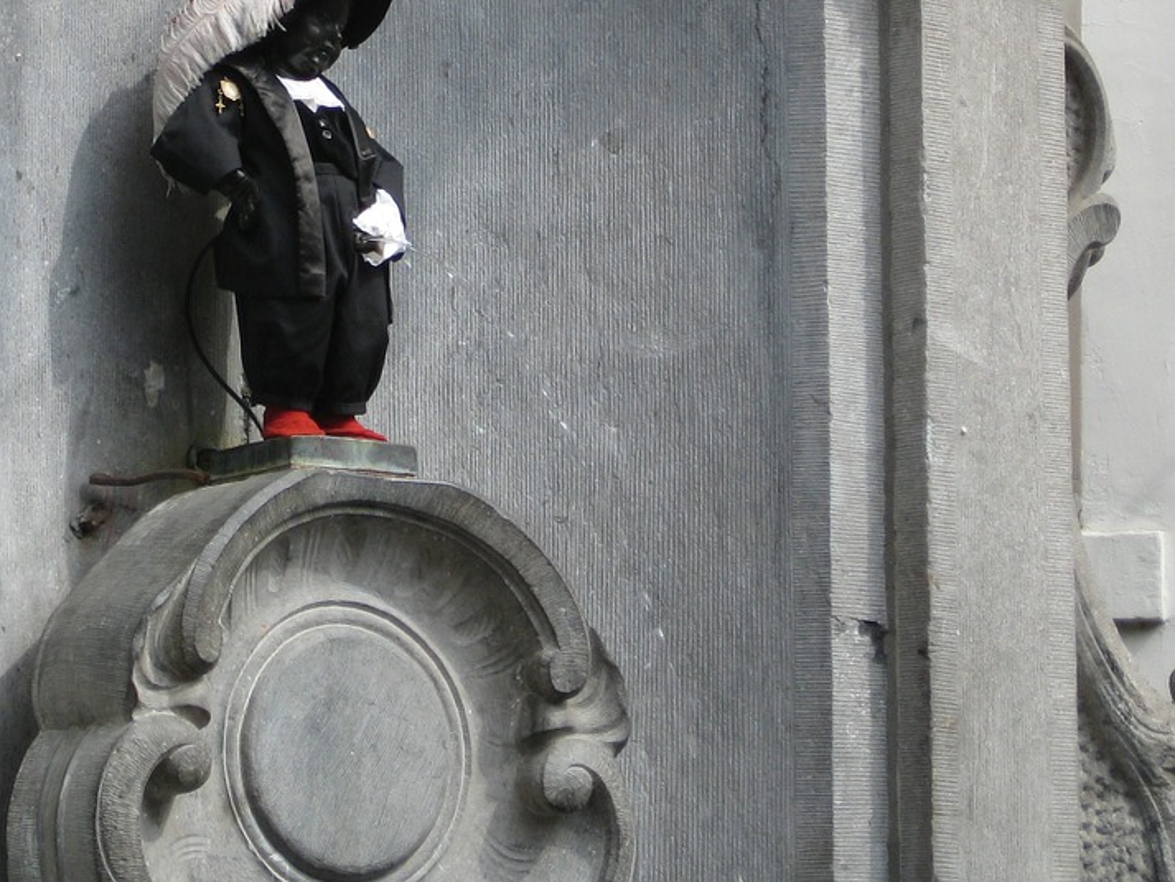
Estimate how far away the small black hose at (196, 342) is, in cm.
1157.0
